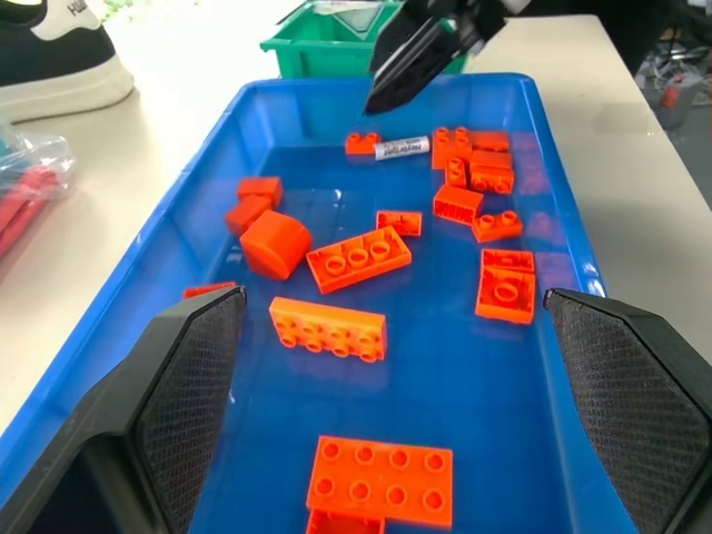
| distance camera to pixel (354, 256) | 0.269 metres |
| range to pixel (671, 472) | 0.062 metres |
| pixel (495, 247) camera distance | 0.277 metres |
